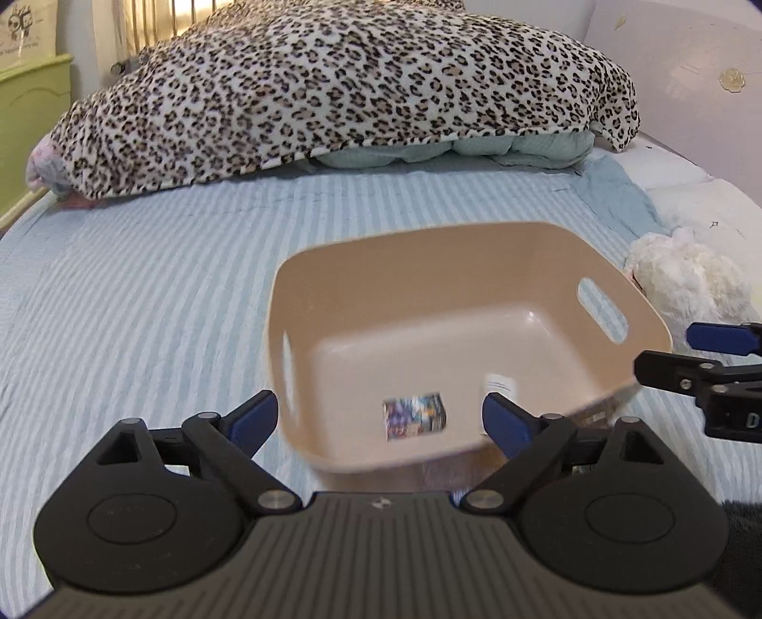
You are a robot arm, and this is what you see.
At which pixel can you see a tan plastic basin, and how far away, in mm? (362,267), 323 millimetres
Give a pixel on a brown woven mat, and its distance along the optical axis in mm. Brown woven mat not found
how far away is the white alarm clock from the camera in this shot Not found
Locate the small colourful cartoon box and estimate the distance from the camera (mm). (414,415), 303 millimetres
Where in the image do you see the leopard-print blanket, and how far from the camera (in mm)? (343,86), 555 millimetres
